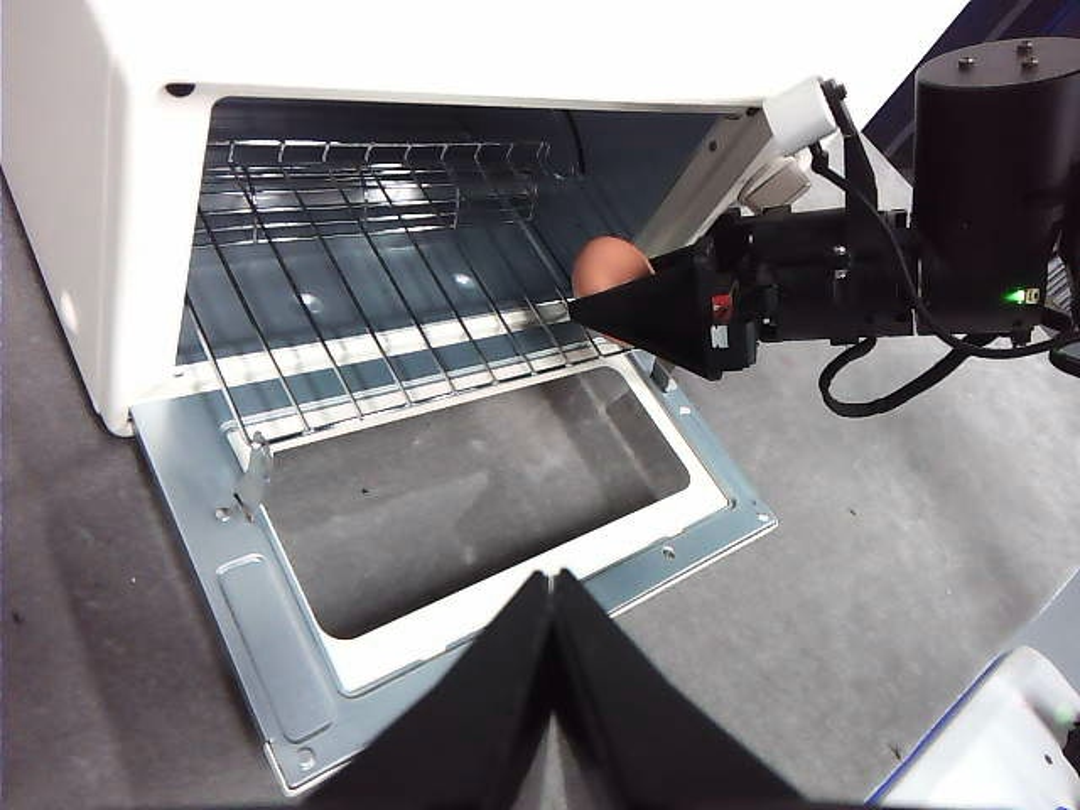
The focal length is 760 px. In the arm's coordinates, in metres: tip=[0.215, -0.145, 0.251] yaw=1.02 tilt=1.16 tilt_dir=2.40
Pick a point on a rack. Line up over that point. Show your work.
Rack: at (373, 279)
Where the gripper would land: below the picture
Offset right in the picture ≈ -0.034 m
Offset up in the picture ≈ 0.289 m
Picture right, in the arm's axes = (cos(yaw), sin(yaw)) = (cos(1.02), sin(1.02)) = (0.523, 0.852)
Picture up, in the arm's axes = (-sin(yaw), cos(yaw)) = (-0.852, 0.523)
Move = offset right × picture right + offset up × picture up = -0.034 × (0.523, 0.852) + 0.289 × (-0.852, 0.523) = (-0.264, 0.122) m
Goal = tip + move = (0.215, -0.145) + (-0.264, 0.122) = (-0.049, -0.023) m
Distance to move = √((-0.264)² + 0.122²) = 0.291 m
Lined up before the move (within 0.02 m)? 0.291 ≥ 0.02, so no
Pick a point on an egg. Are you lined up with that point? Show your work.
Egg: at (610, 262)
Where the gripper would land: below the picture
Offset right in the picture ≈ 0.075 m
Offset up in the picture ≈ 0.261 m
Picture right, in the arm's axes = (cos(yaw), sin(yaw)) = (cos(1.02), sin(1.02)) = (0.523, 0.852)
Picture up, in the arm's axes = (-sin(yaw), cos(yaw)) = (-0.852, 0.523)
Move = offset right × picture right + offset up × picture up = 0.075 × (0.523, 0.852) + 0.261 × (-0.852, 0.523) = (-0.183, 0.200) m
Goal = tip + move = (0.215, -0.145) + (-0.183, 0.200) = (0.032, 0.055) m
Distance to move = √((-0.183)² + 0.200²) = 0.271 m
Lined up (within 0.02 m)? 0.271 ≥ 0.02, so no
